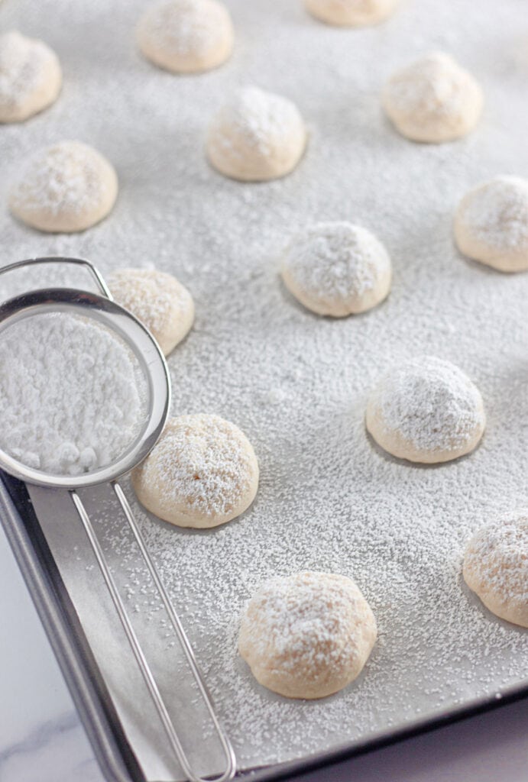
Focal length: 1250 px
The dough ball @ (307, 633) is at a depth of 35.1 cm.
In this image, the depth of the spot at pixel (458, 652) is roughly 35.9 cm.
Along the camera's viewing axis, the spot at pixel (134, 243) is 46.0 cm out.
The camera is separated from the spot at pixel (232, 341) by 43.4 cm.
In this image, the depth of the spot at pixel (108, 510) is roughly 38.9 cm.
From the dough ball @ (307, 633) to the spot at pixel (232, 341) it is 12.1 cm.
